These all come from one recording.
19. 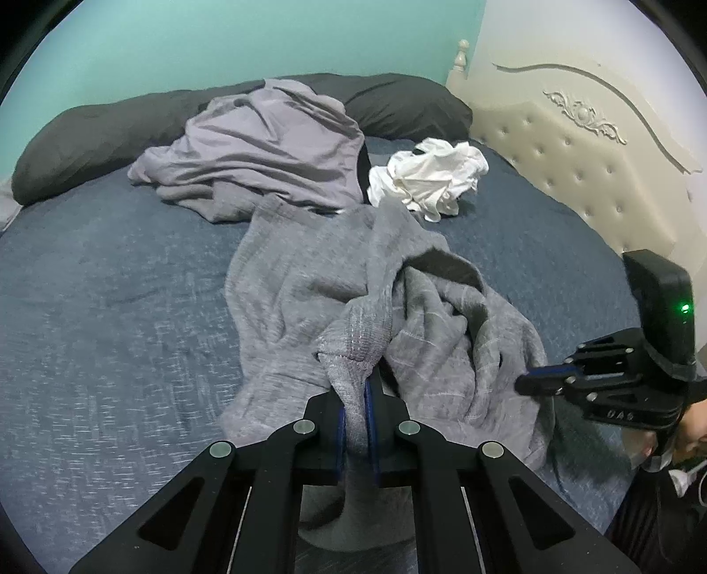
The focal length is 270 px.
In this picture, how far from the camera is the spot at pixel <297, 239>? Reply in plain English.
The camera is separated from the spot at pixel <297, 239> by 37.5 cm.
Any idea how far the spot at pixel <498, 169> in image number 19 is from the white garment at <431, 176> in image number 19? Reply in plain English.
Measured in 3D, the distance from the spot at pixel <498, 169> in image number 19 to the white garment at <431, 176> in image number 19 is 61.0 cm.
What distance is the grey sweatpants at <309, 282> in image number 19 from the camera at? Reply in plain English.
The range from the camera to the grey sweatpants at <309, 282> in image number 19 is 26.8 cm.
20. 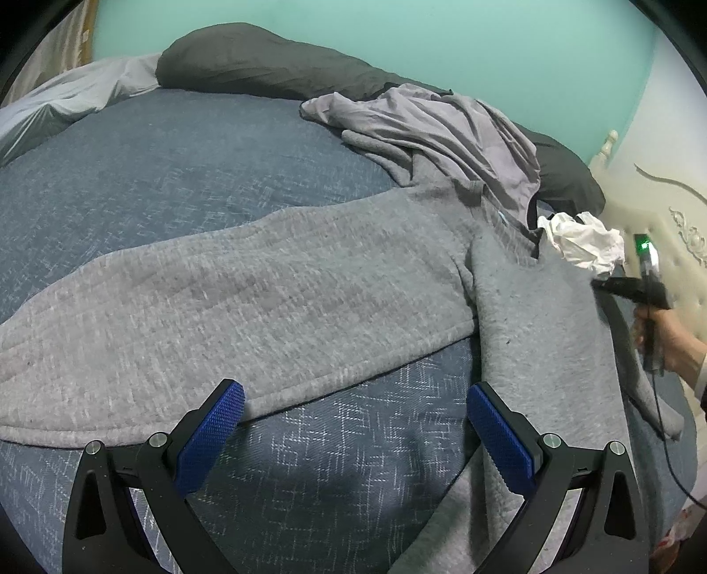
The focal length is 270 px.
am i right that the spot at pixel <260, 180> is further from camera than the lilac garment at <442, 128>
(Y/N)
N
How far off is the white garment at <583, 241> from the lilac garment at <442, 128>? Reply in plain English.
Taking depth into account, the lilac garment at <442, 128> and the white garment at <583, 241> are 36.6 cm apart.
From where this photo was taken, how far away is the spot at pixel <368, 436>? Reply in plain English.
The camera sees the spot at pixel <368, 436> at a depth of 15.3 cm.
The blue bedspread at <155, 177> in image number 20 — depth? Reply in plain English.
The distance between the lens and the blue bedspread at <155, 177> in image number 20 is 23.6 cm.
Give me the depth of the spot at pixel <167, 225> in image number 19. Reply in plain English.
The depth at the spot at pixel <167, 225> in image number 19 is 37.0 cm.
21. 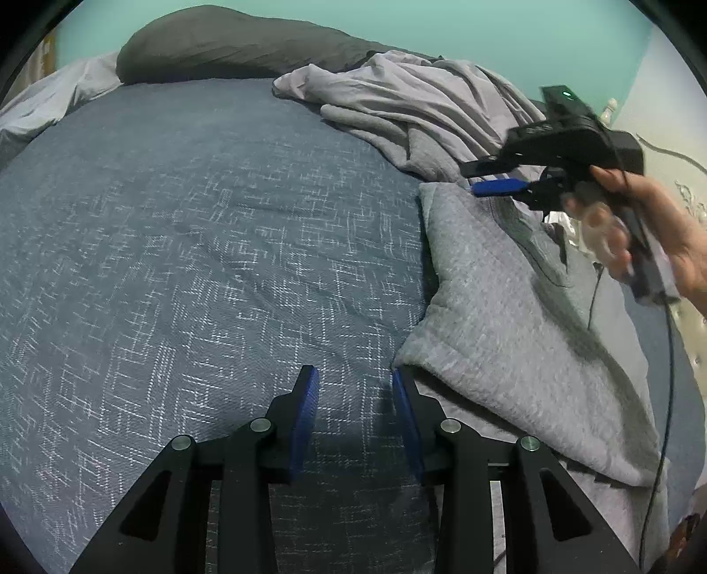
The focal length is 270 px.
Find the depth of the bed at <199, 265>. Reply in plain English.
From the look of it, the bed at <199, 265> is 15.2 cm from the camera.
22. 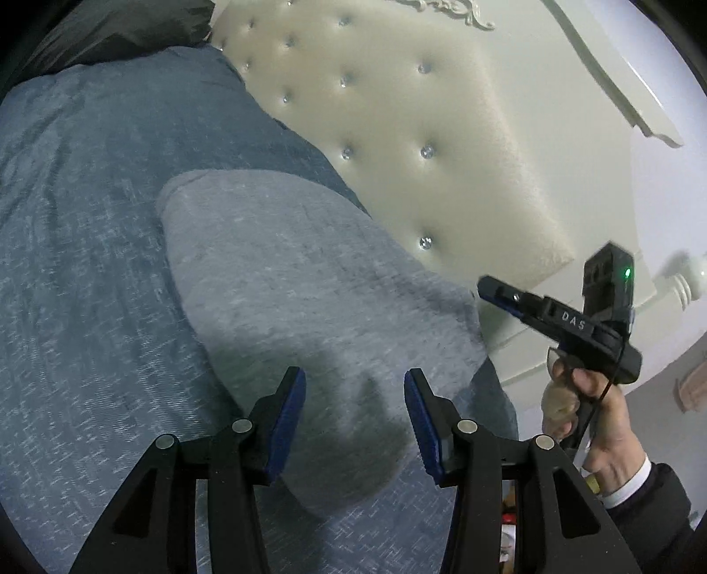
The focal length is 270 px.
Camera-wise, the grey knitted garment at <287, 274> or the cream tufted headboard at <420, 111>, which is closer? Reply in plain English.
Between the grey knitted garment at <287, 274> and the cream tufted headboard at <420, 111>, the one closer to the camera is the grey knitted garment.
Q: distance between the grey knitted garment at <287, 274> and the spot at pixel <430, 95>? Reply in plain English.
The grey knitted garment at <287, 274> and the spot at pixel <430, 95> are 32.8 cm apart.
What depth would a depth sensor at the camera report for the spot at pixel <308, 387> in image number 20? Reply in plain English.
From the lens, the spot at pixel <308, 387> in image number 20 is about 14.8 cm away.
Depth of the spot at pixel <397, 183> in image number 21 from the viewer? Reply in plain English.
The depth of the spot at pixel <397, 183> in image number 21 is 28.6 cm.
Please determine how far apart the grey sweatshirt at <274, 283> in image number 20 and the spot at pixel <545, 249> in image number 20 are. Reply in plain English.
A string stretched from the grey sweatshirt at <274, 283> in image number 20 to the spot at pixel <545, 249> in image number 20 would measure 45.1 cm.
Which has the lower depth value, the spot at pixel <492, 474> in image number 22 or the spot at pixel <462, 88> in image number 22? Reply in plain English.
Weighing the spot at pixel <492, 474> in image number 22 against the spot at pixel <462, 88> in image number 22 for camera distance, the nearer is the spot at pixel <492, 474> in image number 22.
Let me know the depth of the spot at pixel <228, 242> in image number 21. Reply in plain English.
The photo places the spot at pixel <228, 242> in image number 21 at a depth of 17.0 cm.
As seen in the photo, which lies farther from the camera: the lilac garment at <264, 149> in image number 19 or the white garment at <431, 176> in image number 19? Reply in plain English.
Seen from the camera, of the lilac garment at <264, 149> in image number 19 and the white garment at <431, 176> in image number 19 the further one is the white garment.
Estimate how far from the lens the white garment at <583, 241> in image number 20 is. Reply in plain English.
Seen from the camera, the white garment at <583, 241> in image number 20 lies at a depth of 40.4 cm.
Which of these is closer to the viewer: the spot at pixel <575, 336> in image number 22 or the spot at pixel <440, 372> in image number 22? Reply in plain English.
Between the spot at pixel <575, 336> in image number 22 and the spot at pixel <440, 372> in image number 22, the one closer to the camera is the spot at pixel <575, 336> in image number 22.
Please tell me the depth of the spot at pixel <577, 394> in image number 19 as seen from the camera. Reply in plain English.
Measured from the camera, the spot at pixel <577, 394> in image number 19 is 13.9 cm away.
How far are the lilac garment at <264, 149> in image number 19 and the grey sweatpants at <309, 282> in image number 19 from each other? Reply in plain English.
Measured point to point, the lilac garment at <264, 149> in image number 19 and the grey sweatpants at <309, 282> in image number 19 are 30.4 cm apart.
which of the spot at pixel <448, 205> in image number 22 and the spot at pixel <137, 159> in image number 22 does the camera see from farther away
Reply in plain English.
Of the spot at pixel <448, 205> in image number 22 and the spot at pixel <137, 159> in image number 22, the more distant from the viewpoint is the spot at pixel <448, 205> in image number 22.
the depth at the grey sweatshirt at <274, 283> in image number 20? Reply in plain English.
The estimated depth of the grey sweatshirt at <274, 283> in image number 20 from the camera is 17.5 cm.
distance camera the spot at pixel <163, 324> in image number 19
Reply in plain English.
From the lens, the spot at pixel <163, 324> in image number 19 is about 25.4 cm away.
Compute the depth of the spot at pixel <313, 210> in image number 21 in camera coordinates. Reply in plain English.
The z-distance from the camera to the spot at pixel <313, 210> in image number 21 is 21.6 cm.
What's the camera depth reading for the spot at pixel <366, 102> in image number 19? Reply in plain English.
The camera's distance to the spot at pixel <366, 102> in image number 19 comes out to 75.9 cm.
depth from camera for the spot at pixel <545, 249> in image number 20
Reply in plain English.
The spot at pixel <545, 249> in image number 20 has a depth from the camera of 38.9 cm.
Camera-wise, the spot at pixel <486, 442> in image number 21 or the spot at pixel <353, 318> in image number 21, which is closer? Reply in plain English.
Of the spot at pixel <486, 442> in image number 21 and the spot at pixel <353, 318> in image number 21, nearest the camera position is the spot at pixel <486, 442> in image number 21.
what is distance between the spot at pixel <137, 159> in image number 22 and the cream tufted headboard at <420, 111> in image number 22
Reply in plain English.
Taking depth into account, the spot at pixel <137, 159> in image number 22 and the cream tufted headboard at <420, 111> in image number 22 are 38.9 cm apart.
